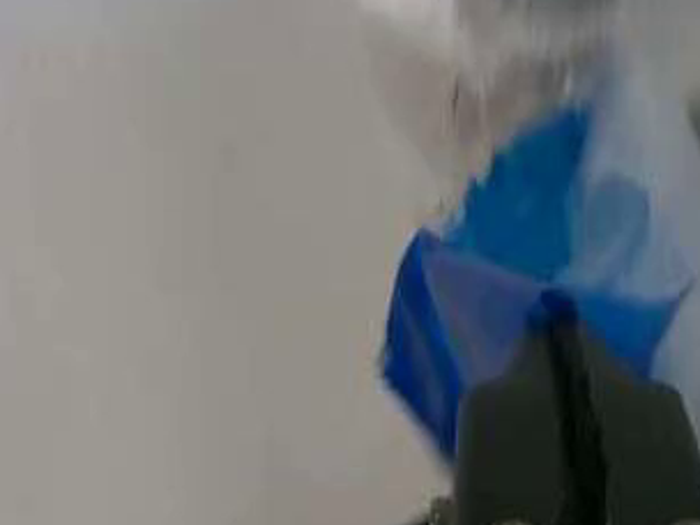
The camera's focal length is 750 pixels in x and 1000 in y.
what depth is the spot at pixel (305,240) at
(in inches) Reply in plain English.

Measured from the camera, the spot at pixel (305,240) is 21.3 in away.

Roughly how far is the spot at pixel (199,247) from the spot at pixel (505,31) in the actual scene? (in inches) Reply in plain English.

Measured point to point, the spot at pixel (199,247) and the spot at pixel (505,31) are 9.1 in apart.

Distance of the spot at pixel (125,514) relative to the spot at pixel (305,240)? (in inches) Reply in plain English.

Between the spot at pixel (305,240) and the spot at pixel (125,514), the distance is 7.9 in.

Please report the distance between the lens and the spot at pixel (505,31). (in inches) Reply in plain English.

In this image, the depth of the spot at pixel (505,31) is roughly 18.6 in.

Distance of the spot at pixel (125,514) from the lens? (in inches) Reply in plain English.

From where the picture was taken, the spot at pixel (125,514) is about 22.5 in away.

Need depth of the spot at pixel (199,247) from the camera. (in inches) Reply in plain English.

In camera coordinates, the spot at pixel (199,247) has a depth of 21.3 in.

